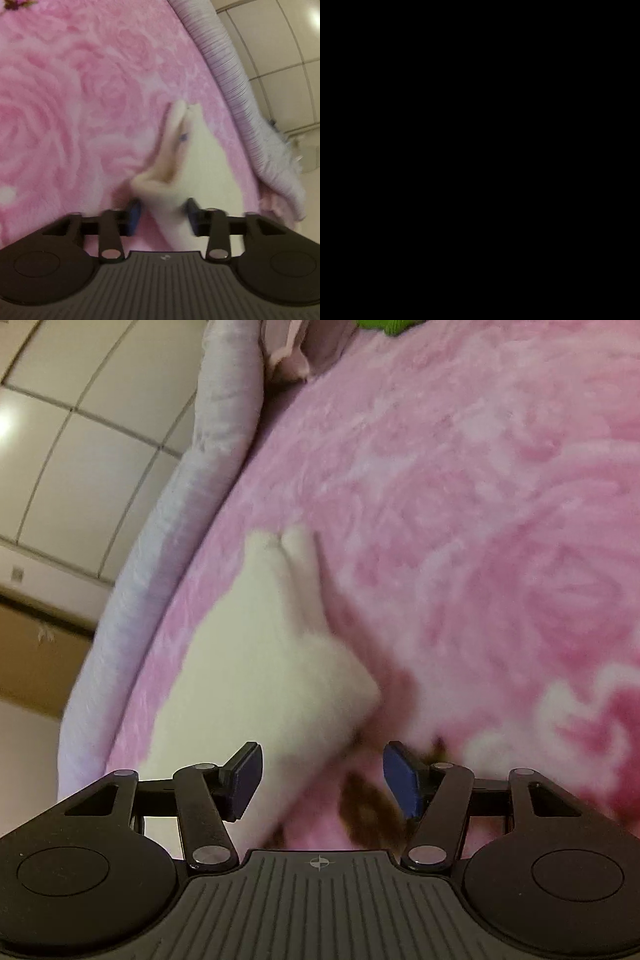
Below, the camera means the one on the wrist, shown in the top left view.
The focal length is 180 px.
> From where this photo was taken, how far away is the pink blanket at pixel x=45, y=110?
The camera is 113 mm from the pink blanket at pixel x=45, y=110.
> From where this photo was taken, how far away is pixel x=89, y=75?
The camera is 158 mm from pixel x=89, y=75.
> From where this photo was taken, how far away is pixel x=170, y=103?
The camera is 296 mm from pixel x=170, y=103.
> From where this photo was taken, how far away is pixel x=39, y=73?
The camera is 110 mm from pixel x=39, y=73.
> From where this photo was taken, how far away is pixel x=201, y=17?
The camera is 512 mm from pixel x=201, y=17.
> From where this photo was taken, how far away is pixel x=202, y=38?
The camera is 555 mm from pixel x=202, y=38.
